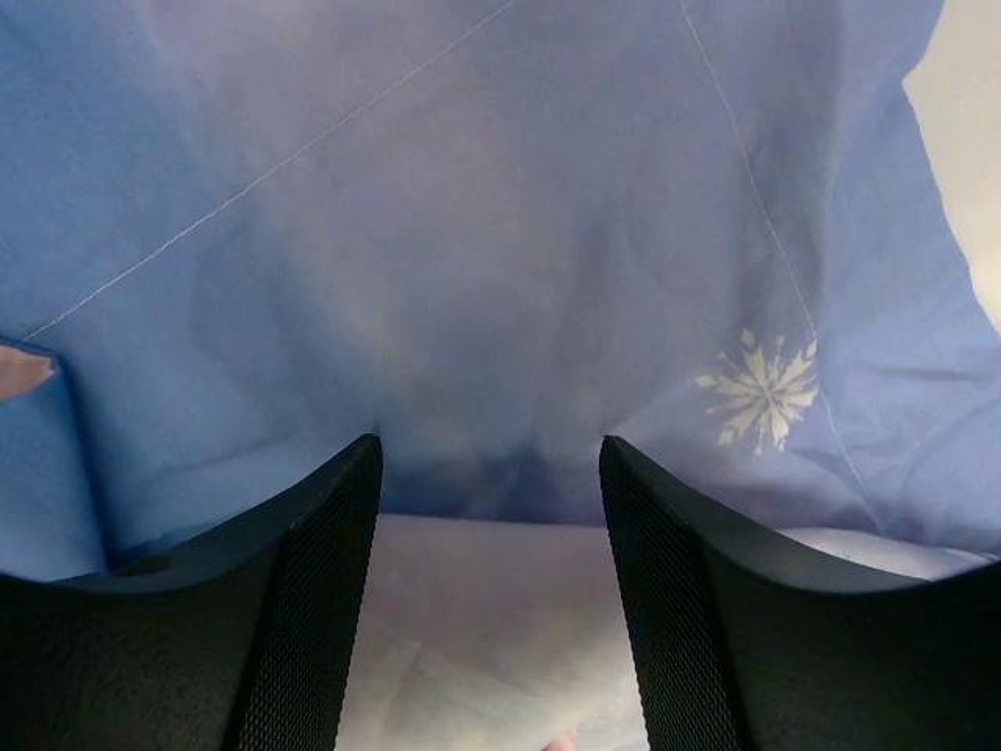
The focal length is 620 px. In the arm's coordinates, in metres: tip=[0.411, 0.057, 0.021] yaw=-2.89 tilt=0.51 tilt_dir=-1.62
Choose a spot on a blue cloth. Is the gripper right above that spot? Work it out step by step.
Blue cloth: at (491, 233)
Going straight down, the gripper lands at: (487, 449)
Error right in the picture ≈ 0.001 m
Error up in the picture ≈ 0.052 m
Picture right, in the arm's axes = (cos(yaw), sin(yaw)) = (cos(-2.89), sin(-2.89)) = (-0.969, -0.249)
Picture up, in the arm's axes = (-sin(yaw), cos(yaw)) = (0.249, -0.969)
Move = error right * picture right + error up * picture up = 0.001 * (-0.969, -0.249) + 0.052 * (0.249, -0.969) = (0.012, -0.051) m
Goal = tip + move = (0.411, 0.057) + (0.012, -0.051) = (0.423, 0.006) m
Length of the move = sqrt(0.012^2 + (-0.051)^2) = 0.052 m
Lined up (within 0.02 m)? 0.052 >= 0.02, so no
